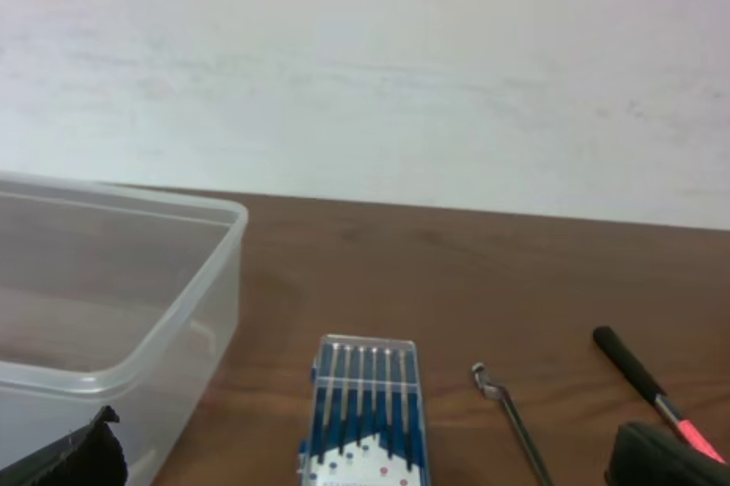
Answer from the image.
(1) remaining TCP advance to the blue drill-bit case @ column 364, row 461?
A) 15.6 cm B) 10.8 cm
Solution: A
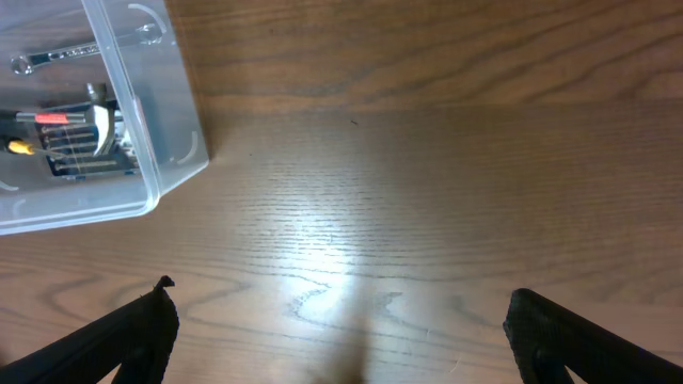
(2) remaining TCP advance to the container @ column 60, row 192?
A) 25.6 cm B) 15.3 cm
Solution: A
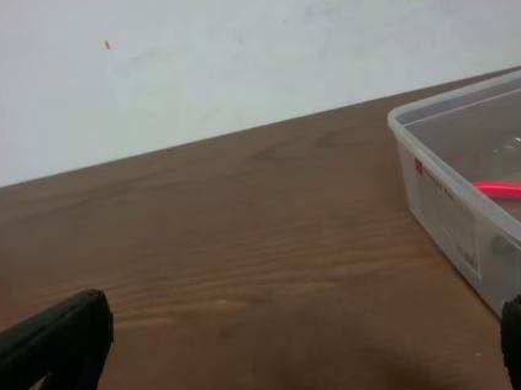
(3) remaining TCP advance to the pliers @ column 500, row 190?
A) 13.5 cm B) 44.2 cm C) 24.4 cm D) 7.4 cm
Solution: C
